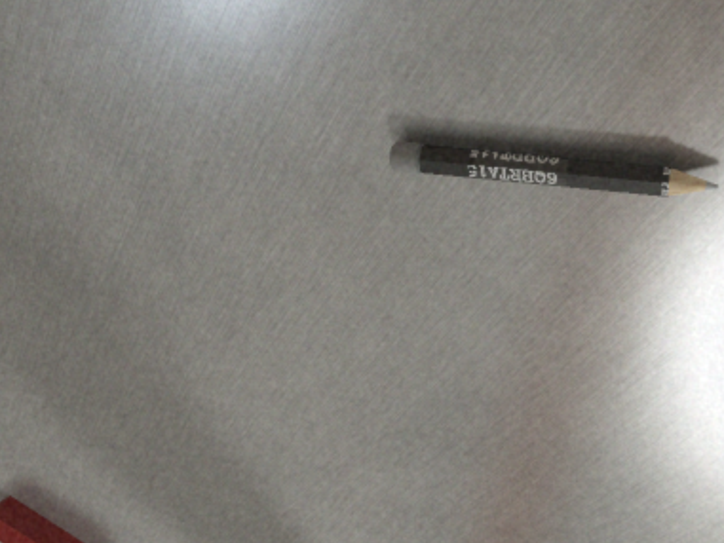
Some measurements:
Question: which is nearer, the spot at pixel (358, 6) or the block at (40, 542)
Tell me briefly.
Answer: The spot at pixel (358, 6) is closest.

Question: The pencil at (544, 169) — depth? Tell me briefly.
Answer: Close to 24.9 cm.

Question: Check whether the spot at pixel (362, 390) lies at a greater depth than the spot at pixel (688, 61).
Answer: yes

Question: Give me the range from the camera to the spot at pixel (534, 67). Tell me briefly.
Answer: Roughly 23.9 cm.

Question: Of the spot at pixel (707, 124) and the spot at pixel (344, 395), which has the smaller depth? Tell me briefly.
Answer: The spot at pixel (707, 124) is nearer.

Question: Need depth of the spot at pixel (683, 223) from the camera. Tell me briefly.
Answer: That's 25.2 cm.

